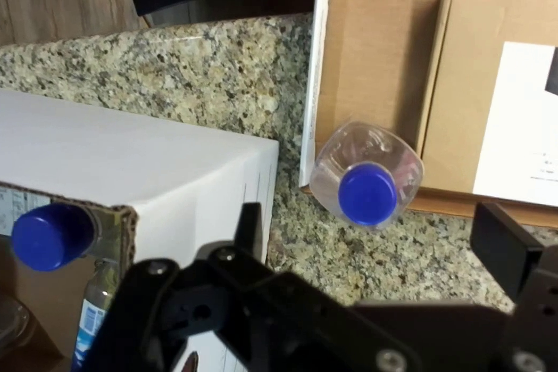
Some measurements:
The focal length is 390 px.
Question: I need the width of the blue cap at (x=366, y=194). Measure in millimeters. Roughly is fine. Digits only.
Answer: 29

